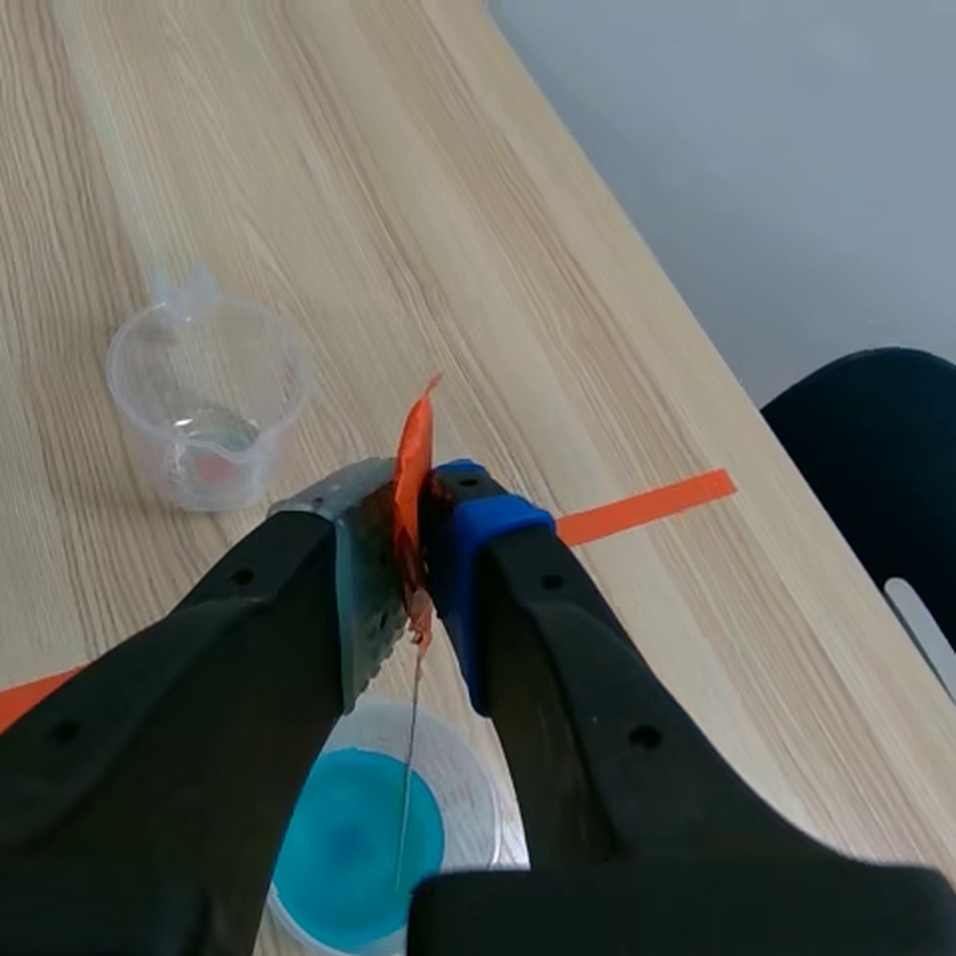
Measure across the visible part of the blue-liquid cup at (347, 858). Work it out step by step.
Actual size ~ 11.5 cm
Edges: (280, 923), (466, 745)
Size in pixels = sqrt((466 - 280)**2 + (923 - 745)**2) = 257 px
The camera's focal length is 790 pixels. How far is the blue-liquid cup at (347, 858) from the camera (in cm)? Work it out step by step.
Distance = focal length * actual size / size in pixels = 790 * 11.5 / 257 = 35.4 cm
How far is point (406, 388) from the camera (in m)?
0.509
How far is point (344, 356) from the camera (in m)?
0.508
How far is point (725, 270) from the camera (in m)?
1.076
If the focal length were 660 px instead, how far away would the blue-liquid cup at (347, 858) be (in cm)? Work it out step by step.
Distance = focal length * actual size / size in pixels = 660 * 11.5 / 257 = 29.5 cm
